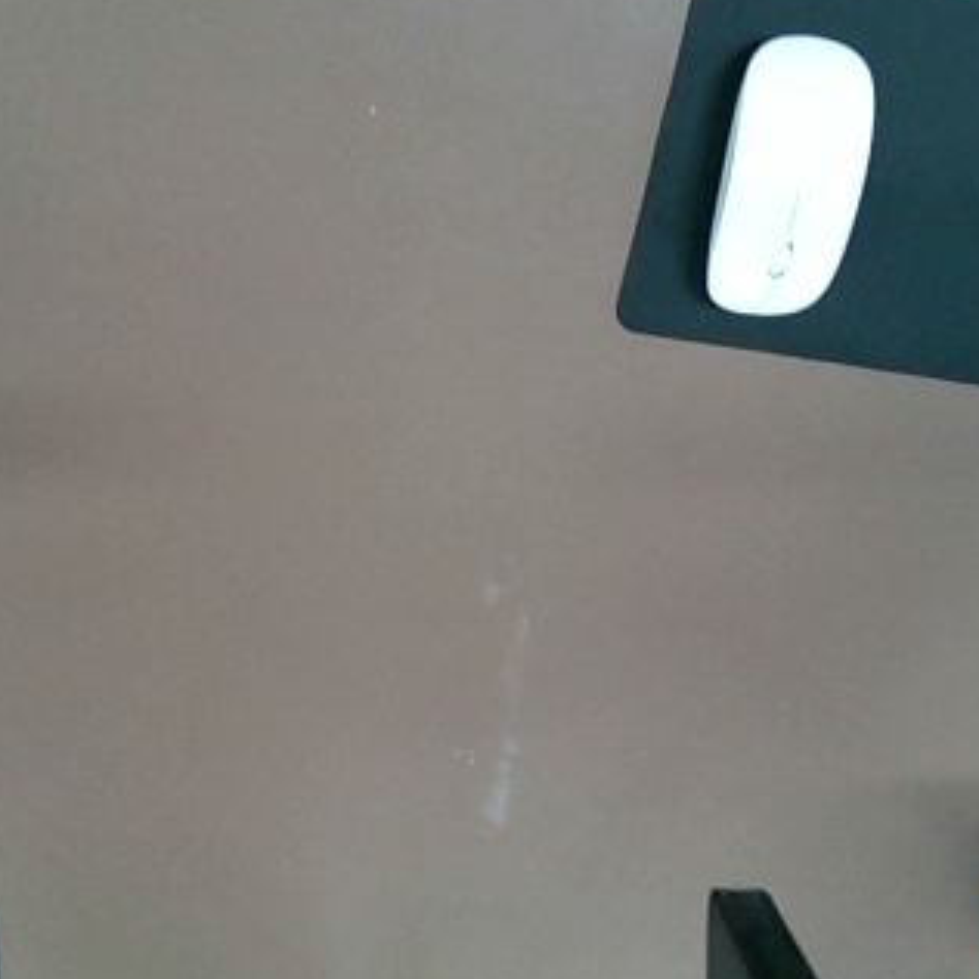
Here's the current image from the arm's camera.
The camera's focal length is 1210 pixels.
At full length, the white mouse at (800, 140) measures close to 0.111 meters.
